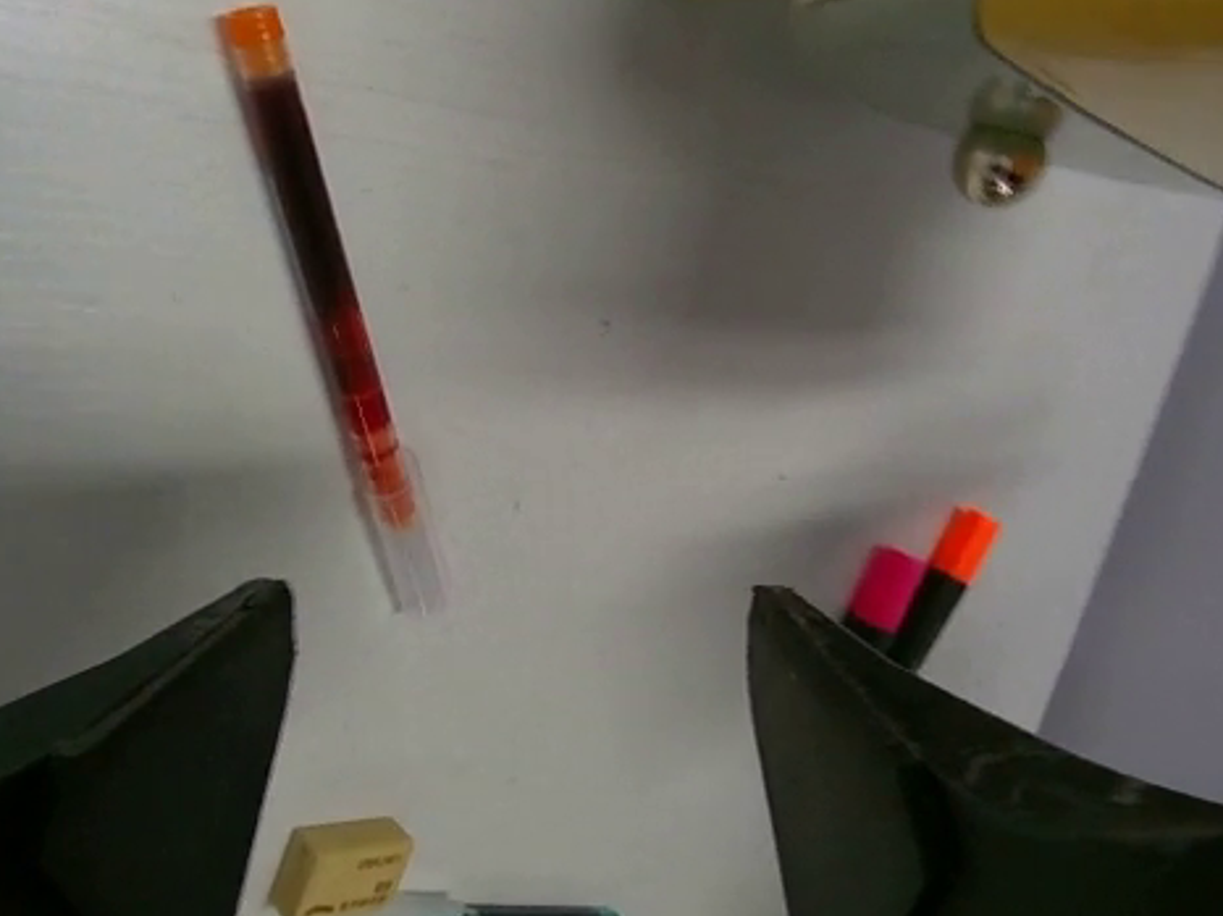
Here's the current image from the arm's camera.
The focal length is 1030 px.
> Any idea how wide the tan eraser near 342,867 is? (Unit: mm) No need to be exact.
24
> real length of the tan eraser near 342,867? (Unit: mm) No need to be exact.
35
